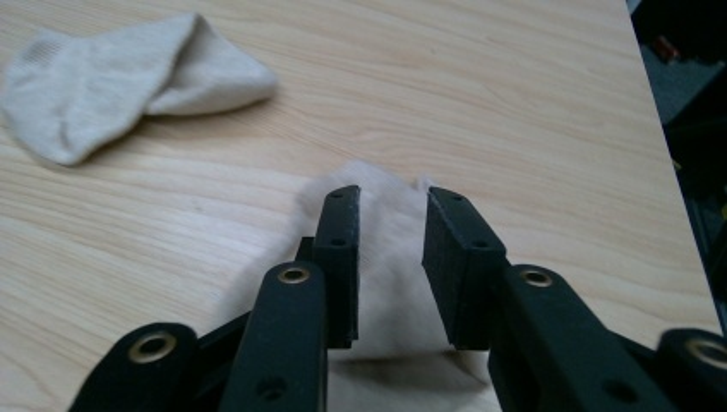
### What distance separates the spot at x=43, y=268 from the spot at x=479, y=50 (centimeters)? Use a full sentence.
The direct distance between the spot at x=43, y=268 and the spot at x=479, y=50 works out to 27.5 cm.

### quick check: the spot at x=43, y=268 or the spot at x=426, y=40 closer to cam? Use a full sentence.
Of the two, the spot at x=43, y=268 and the spot at x=426, y=40, the one nearest the camera is the spot at x=43, y=268.

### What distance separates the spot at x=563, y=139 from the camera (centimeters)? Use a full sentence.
From the lens, the spot at x=563, y=139 is about 22.3 cm away.

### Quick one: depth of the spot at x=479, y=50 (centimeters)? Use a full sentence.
Relative to the camera, the spot at x=479, y=50 sits at a depth of 26.6 cm.

